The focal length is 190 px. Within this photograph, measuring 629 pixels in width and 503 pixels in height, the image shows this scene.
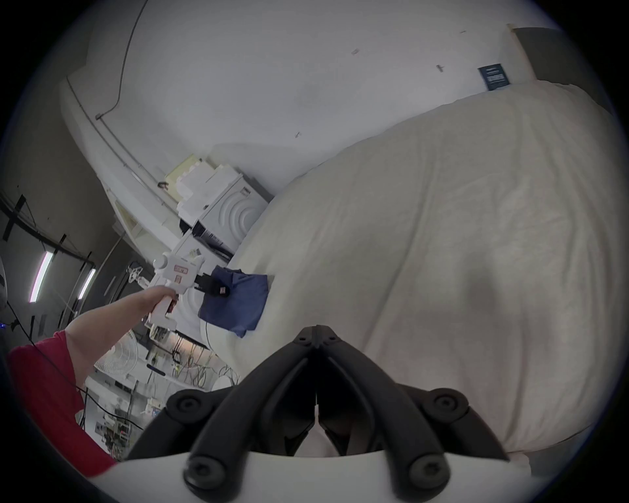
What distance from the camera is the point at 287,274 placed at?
502 millimetres

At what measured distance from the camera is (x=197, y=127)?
122.2cm

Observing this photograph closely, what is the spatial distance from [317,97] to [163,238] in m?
2.434

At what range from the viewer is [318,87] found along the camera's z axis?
0.801 m

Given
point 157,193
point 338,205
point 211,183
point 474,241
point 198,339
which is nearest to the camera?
point 474,241

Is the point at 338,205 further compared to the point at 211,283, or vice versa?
the point at 338,205

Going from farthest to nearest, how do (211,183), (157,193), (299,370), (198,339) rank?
(157,193) > (211,183) > (198,339) > (299,370)

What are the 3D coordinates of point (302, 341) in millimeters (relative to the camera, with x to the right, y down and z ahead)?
(-6, 46, 89)

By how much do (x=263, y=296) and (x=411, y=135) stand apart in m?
0.763

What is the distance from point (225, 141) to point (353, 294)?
164.4 cm

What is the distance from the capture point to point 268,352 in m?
0.363

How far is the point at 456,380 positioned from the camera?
13.0cm

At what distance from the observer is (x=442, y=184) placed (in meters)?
0.308

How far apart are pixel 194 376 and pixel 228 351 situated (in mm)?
1919

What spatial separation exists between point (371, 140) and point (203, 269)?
1245 millimetres

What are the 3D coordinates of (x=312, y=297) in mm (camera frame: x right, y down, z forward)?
(-4, 95, 375)

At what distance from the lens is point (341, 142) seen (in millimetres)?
1054

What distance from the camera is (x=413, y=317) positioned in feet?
0.708

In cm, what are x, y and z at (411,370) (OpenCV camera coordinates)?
(11.6, 14.1, 17.2)

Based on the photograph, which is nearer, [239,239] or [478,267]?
[478,267]

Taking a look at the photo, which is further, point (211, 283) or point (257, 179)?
point (257, 179)

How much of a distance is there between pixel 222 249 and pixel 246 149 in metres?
0.841

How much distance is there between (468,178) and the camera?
0.867 feet
